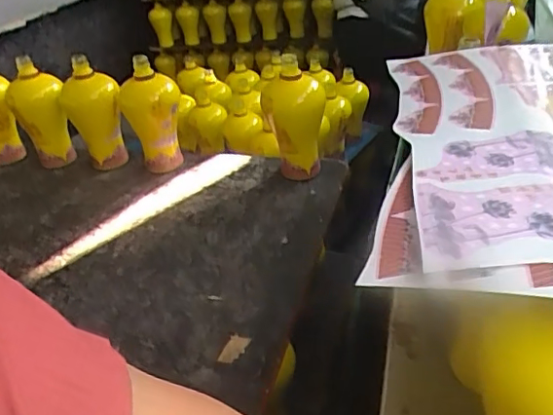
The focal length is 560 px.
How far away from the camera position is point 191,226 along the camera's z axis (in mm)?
868

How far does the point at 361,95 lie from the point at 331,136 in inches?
4.59

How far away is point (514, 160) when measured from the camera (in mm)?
412

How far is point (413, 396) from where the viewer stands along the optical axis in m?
0.491

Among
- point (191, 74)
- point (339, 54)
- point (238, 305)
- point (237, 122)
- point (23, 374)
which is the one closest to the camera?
point (23, 374)

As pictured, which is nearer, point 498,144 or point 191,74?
point 498,144

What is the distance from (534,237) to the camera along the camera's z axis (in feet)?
1.101

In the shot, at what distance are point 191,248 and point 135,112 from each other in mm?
254

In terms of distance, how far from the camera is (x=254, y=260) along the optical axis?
783mm

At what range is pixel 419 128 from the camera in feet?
1.569

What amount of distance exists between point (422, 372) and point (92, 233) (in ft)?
1.878

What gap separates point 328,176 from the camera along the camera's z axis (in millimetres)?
919

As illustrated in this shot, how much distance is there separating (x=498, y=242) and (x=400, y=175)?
0.113m

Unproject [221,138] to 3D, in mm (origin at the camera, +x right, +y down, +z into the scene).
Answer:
(-129, -161, 1311)

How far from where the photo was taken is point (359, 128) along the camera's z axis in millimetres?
1455

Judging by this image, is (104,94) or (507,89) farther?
(104,94)

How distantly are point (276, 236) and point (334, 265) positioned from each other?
0.210 meters

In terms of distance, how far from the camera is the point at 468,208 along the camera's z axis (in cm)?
37.2

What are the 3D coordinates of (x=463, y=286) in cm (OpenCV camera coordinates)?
(10.8, 4.6, 32.1)

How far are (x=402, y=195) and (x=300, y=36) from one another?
56.79 inches

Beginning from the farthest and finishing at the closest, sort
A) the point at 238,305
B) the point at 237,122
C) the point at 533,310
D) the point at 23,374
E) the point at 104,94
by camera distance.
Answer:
the point at 237,122 → the point at 104,94 → the point at 238,305 → the point at 533,310 → the point at 23,374

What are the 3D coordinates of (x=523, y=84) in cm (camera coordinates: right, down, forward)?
(22.2, -11.1, 50.0)

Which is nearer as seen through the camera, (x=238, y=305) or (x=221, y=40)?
(x=238, y=305)
